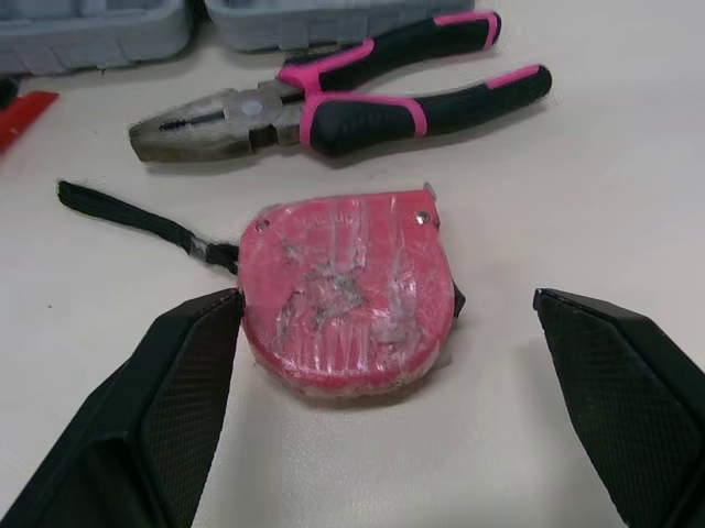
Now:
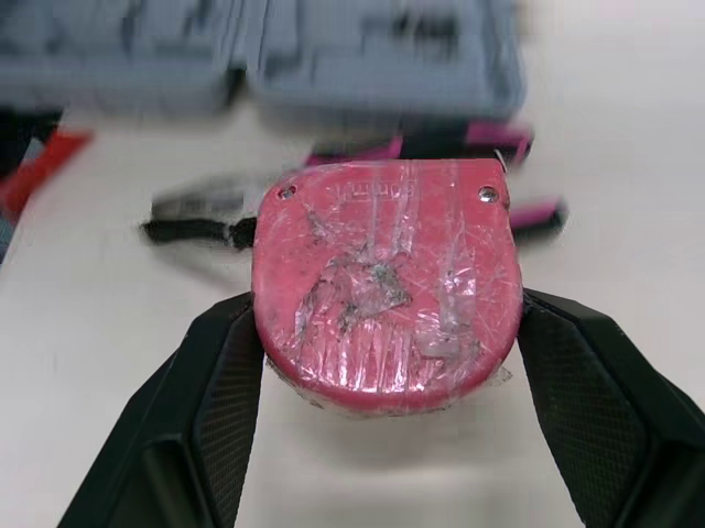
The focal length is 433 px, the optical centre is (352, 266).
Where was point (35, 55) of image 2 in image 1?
out of view
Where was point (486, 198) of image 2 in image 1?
moved
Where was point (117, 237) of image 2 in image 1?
[97, 176]
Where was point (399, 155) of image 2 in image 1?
[374, 46]
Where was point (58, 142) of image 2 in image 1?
[20, 106]
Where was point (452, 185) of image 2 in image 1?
moved
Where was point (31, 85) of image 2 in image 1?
out of view
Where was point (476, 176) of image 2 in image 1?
moved
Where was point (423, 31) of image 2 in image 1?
out of view
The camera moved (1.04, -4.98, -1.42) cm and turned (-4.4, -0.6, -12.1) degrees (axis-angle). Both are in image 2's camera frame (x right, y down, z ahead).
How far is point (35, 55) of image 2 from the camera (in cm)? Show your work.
Same point in image 1: out of view, so can't triangulate
Estimated depth ≈ 19.1 cm
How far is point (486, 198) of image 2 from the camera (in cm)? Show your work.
Same point in image 1: it moved, so can't triangulate
Estimated depth ≈ 9.9 cm
